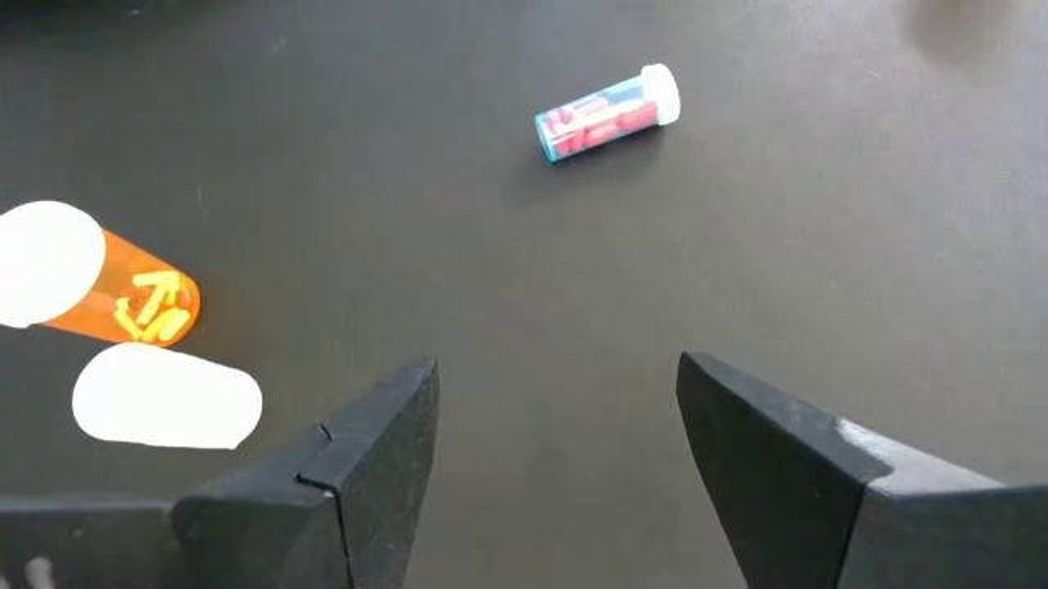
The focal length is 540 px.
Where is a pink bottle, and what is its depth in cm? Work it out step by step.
Pixel: (606, 115)
Opposite edges: (537, 135), (677, 88)
Size in the image = √((677 - 537)² + (135 - 88)²) = 148 px
Physical size ≈ 6.6 cm
Distance = focal length · physical size / size in the image = 540 · 6.6 / 148 = 24.1 cm
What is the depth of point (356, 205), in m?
0.258
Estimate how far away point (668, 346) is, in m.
0.222
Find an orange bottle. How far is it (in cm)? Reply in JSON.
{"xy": [107, 292], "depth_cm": 19.6}
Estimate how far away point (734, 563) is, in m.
0.193
